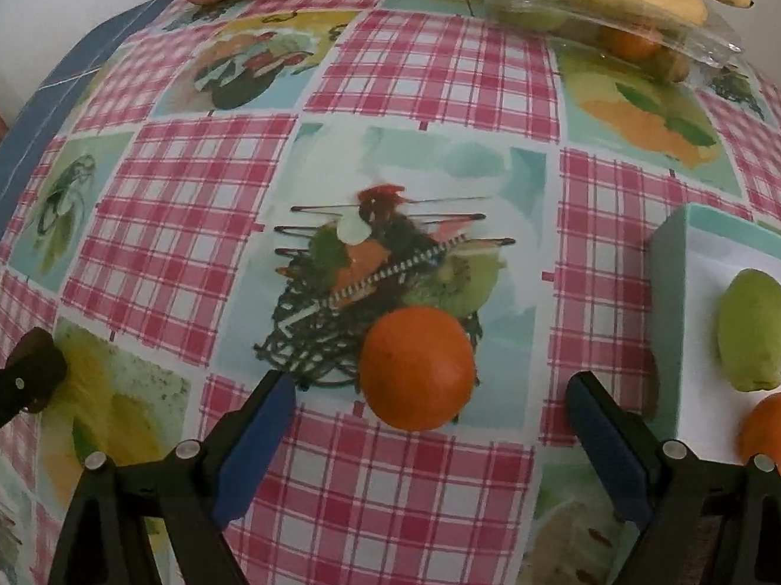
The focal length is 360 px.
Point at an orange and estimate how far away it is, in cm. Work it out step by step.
Location: (417, 358)
Opposite edges: (359, 368), (475, 368)
Size in the image = 475 − 359 = 116 px
True size ≈ 3.1 cm
Distance = focal length × true size ÷ size in the image = 360 × 3.1 ÷ 116 = 9.6 cm
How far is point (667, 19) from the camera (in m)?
0.14
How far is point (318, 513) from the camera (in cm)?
9.8
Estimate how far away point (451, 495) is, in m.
0.10
